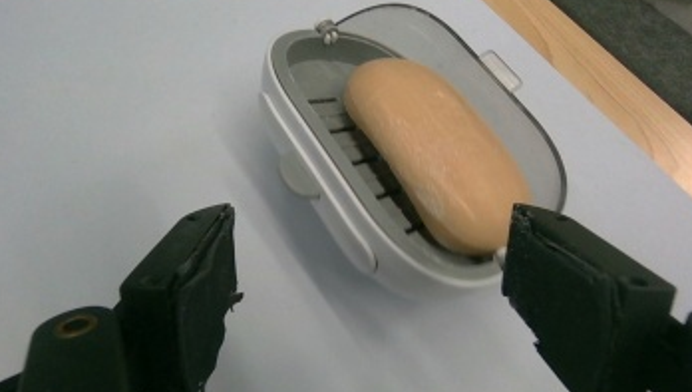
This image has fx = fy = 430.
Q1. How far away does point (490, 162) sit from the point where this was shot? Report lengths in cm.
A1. 16.3 cm

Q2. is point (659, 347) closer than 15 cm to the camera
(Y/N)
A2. Y

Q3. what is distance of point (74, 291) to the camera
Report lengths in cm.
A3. 17.8 cm

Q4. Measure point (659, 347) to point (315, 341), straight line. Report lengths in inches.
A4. 5.2 in

